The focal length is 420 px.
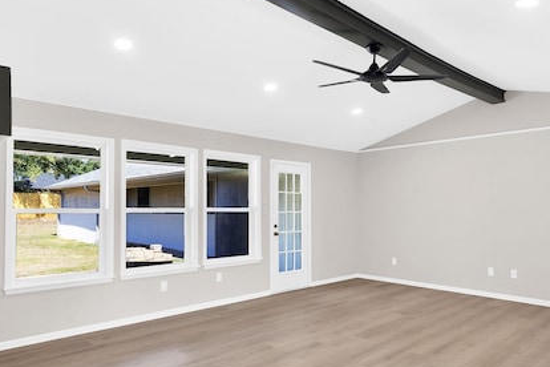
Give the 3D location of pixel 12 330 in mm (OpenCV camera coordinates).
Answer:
(-2599, 1458, 4206)

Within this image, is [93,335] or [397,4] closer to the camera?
[397,4]

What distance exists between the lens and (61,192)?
4.67 m

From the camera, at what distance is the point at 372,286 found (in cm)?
716

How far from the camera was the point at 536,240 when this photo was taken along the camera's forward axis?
591 cm

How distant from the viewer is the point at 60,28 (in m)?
3.46

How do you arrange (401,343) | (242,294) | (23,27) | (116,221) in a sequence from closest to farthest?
(23,27) < (401,343) < (116,221) < (242,294)

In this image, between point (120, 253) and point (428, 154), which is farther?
point (428, 154)

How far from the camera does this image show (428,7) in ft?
11.1

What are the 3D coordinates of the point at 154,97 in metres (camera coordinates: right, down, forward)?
(-1.37, -0.98, 4.86)

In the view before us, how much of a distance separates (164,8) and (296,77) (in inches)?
76.7

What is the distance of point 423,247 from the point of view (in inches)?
282

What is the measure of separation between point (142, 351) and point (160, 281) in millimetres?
1329

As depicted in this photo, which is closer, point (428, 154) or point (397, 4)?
point (397, 4)

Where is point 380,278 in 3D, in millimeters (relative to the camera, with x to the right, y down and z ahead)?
(1960, 1766, 7730)

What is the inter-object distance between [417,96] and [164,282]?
14.4ft

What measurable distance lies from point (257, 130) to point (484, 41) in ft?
10.8

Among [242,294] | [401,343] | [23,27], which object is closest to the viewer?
[23,27]

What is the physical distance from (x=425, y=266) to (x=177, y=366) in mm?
4855

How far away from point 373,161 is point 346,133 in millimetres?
1143

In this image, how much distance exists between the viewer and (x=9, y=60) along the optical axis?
3.78 metres

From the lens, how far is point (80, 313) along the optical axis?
4.65 meters

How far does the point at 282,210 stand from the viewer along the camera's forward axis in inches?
278
